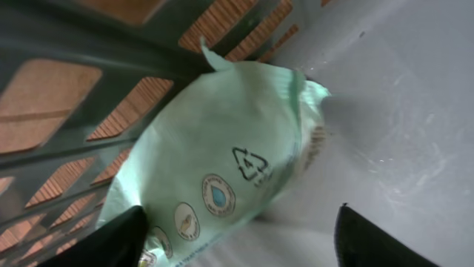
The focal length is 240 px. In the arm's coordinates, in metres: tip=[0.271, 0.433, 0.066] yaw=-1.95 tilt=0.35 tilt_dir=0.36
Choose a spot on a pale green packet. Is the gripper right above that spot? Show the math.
Pale green packet: pixel (221, 151)
Where the gripper would land: (235, 219)
Offset right in the picture ~ -0.003 m
Offset up in the picture ~ 0.029 m
Picture right, in the arm's axes = (cos(yaw), sin(yaw)) = (cos(-1.95), sin(-1.95)) = (-0.370, -0.929)
Picture up, in the arm's axes = (-sin(yaw), cos(yaw)) = (0.929, -0.370)
Move = offset right * picture right + offset up * picture up = -0.003 * (-0.370, -0.929) + 0.029 * (0.929, -0.370) = (0.028, -0.008) m
Goal = tip + move = (0.271, 0.433) + (0.028, -0.008) = (0.299, 0.425) m
Distance to move = sqrt(0.028**2 + (-0.008)**2) = 0.029 m
Lined up (within 0.02 m)? 0.029 >= 0.02, so no
